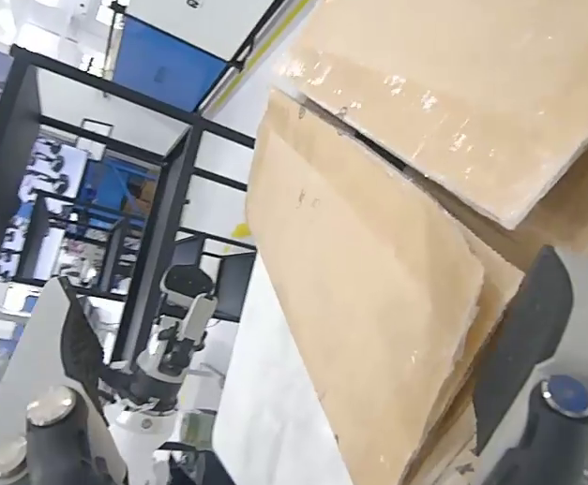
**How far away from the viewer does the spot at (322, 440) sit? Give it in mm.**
497 mm

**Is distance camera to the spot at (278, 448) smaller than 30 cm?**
No

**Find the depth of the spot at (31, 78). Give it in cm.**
87.6 cm

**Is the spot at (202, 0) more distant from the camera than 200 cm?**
Yes

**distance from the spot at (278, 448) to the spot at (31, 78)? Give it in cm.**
80.7 cm

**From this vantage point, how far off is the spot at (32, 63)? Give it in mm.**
823 mm

